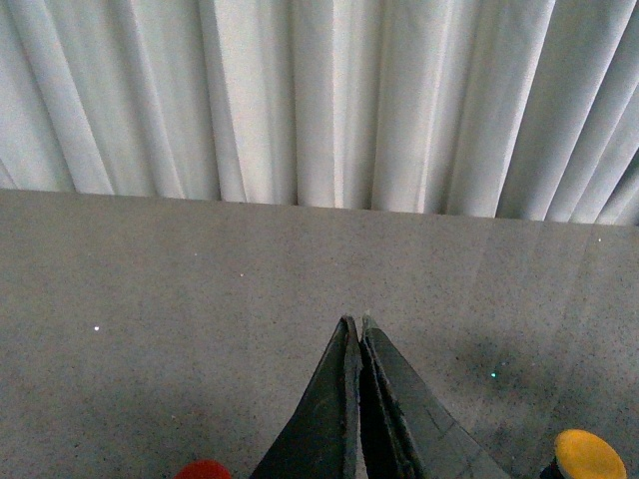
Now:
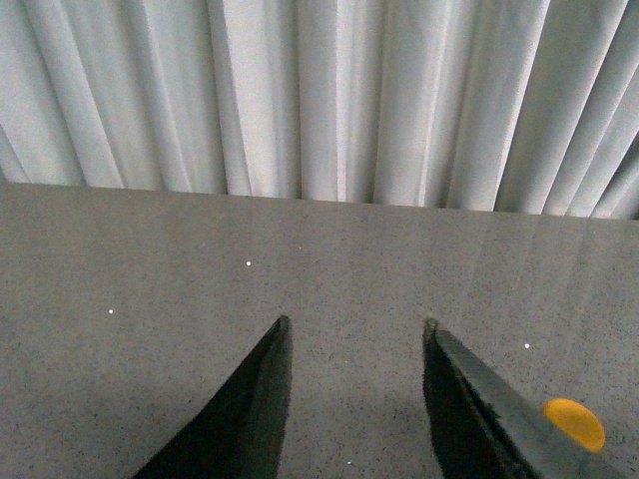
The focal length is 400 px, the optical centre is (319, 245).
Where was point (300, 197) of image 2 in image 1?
[296, 203]
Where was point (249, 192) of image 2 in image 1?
[243, 198]
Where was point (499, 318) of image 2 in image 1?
[504, 334]
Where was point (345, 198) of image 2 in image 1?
[343, 204]
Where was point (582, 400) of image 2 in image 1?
[593, 424]
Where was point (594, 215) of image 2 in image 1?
[599, 221]
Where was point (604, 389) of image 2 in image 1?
[616, 413]
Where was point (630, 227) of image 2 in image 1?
[636, 233]
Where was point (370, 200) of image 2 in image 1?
[369, 206]
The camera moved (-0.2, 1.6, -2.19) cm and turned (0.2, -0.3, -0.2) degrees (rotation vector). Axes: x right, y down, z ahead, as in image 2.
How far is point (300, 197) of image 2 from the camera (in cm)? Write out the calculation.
Same point in image 1: (296, 203)
Lens distortion: small
With the camera's turn undone = (296, 203) rotated by (-0.2, 0.3, 0.2) degrees = (298, 204)
Shift in y = 204 - 197 = 7 px, too small to triangulate
Estimated depth ≈ 76.3 cm
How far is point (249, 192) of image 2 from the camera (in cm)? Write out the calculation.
Same point in image 1: (243, 198)
Lens distortion: small
With the camera's turn undone = (243, 198) rotated by (-0.2, 0.3, 0.2) degrees = (245, 199)
Shift in y = 199 - 192 = 7 px, too small to triangulate
Estimated depth ≈ 72.4 cm
